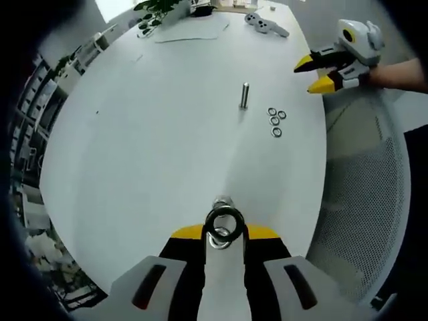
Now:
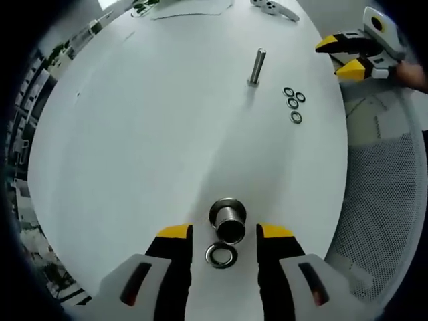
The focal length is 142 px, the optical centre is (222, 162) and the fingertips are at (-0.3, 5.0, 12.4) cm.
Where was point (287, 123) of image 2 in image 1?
[269, 138]
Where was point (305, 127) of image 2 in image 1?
[285, 140]
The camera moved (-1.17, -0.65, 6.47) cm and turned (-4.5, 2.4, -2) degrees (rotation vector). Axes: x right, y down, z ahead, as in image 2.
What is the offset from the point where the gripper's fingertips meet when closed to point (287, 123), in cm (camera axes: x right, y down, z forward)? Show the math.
In image 1: (269, 138)
Lens distortion: too large to triangulate
Estimated depth ≈ 16.7 cm
Right of the camera ≈ 8.5 cm
Down from the camera ≈ -5.2 cm
Offset = (right, down, depth) − fingertips = (8.5, -5.2, 16.7) − (-0.3, 5.0, 12.4) = (8.8, -10.2, 4.3) cm
Between the fingers? no
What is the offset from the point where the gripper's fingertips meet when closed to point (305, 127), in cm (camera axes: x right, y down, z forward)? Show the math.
In image 1: (285, 140)
Lens distortion: too large to triangulate
Estimated depth ≈ 16.7 cm
Right of the camera ≈ 11.4 cm
Down from the camera ≈ -4.9 cm
Offset = (right, down, depth) − fingertips = (11.4, -4.9, 16.7) − (-0.3, 5.0, 12.4) = (11.7, -9.9, 4.3) cm
Between the fingers? no
